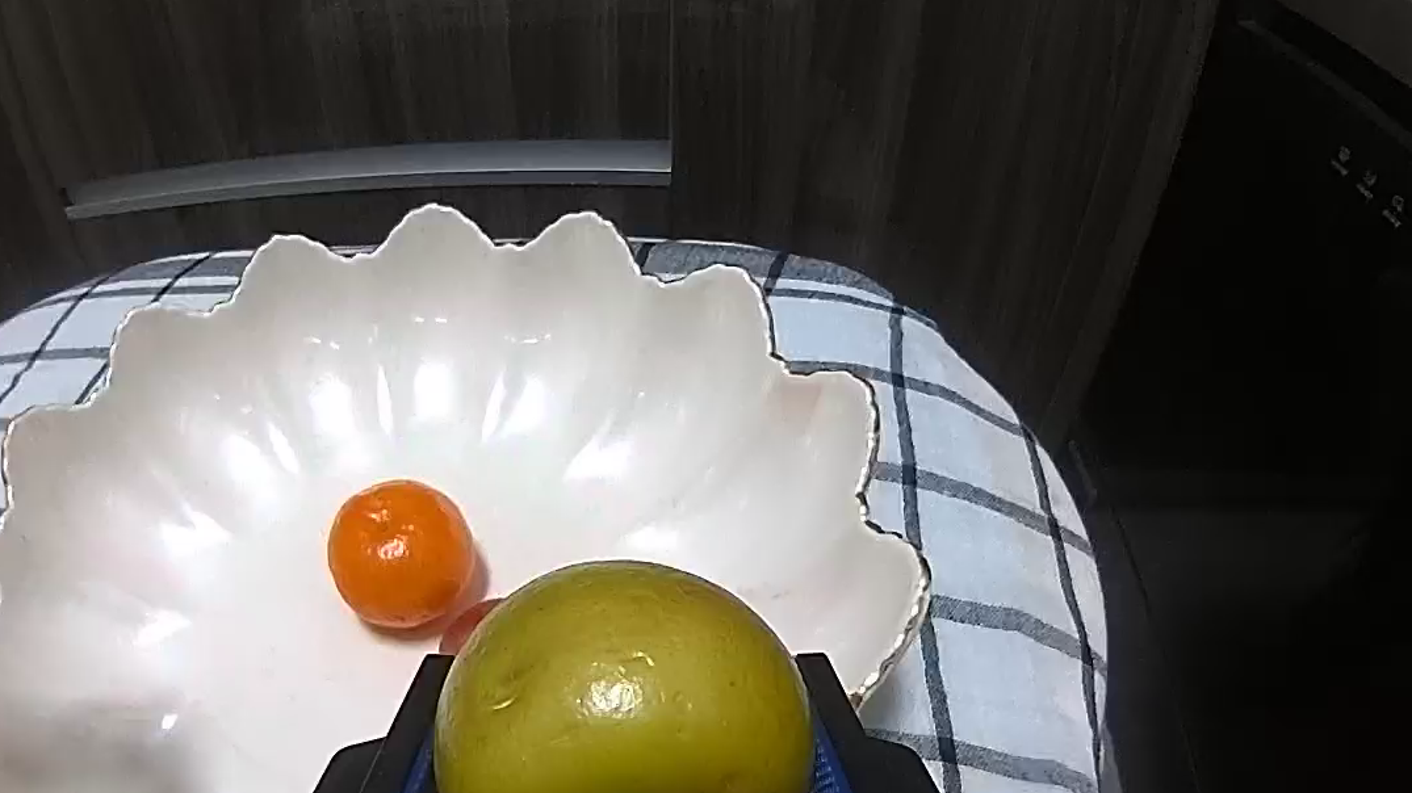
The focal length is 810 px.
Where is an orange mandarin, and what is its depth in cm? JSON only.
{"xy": [401, 552], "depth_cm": 22.6}
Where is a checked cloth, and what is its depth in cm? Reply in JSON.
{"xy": [983, 499], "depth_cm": 27.4}
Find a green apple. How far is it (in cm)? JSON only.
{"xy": [624, 745], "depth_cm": 7.9}
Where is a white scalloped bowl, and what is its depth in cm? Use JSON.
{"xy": [195, 447], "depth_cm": 27.5}
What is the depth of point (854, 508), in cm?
20.6
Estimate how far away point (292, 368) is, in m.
0.293
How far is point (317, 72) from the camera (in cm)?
55.2
